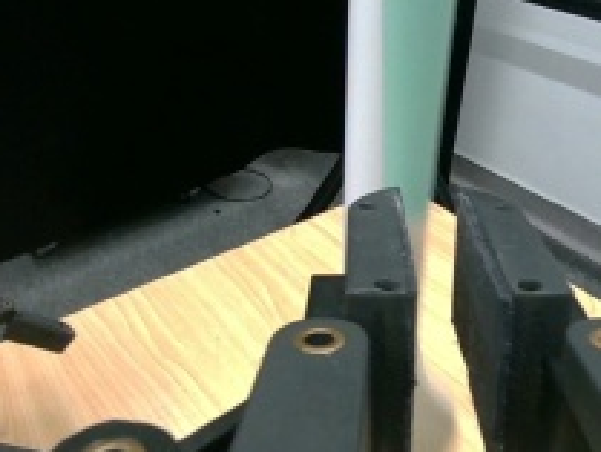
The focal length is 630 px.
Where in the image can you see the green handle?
(412,30)

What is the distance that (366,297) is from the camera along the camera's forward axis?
7.5 cm

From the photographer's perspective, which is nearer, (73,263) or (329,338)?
(329,338)

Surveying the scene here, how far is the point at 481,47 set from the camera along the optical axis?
1722 mm

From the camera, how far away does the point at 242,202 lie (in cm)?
187.8

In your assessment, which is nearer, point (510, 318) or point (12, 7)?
point (510, 318)

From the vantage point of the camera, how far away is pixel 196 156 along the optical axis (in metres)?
1.746

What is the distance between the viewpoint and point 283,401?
2.38 inches

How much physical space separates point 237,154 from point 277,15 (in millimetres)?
402

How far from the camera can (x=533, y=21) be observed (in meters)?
1.539

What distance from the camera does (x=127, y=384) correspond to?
0.507 m

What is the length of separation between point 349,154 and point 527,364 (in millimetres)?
106

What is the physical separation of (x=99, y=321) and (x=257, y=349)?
0.145 meters

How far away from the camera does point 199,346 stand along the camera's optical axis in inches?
21.20

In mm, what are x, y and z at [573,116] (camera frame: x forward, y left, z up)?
(1538, -708, 283)

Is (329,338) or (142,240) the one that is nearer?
(329,338)

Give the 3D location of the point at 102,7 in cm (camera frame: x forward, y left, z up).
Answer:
(140.4, 42.8, 47.9)

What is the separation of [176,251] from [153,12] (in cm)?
60.0
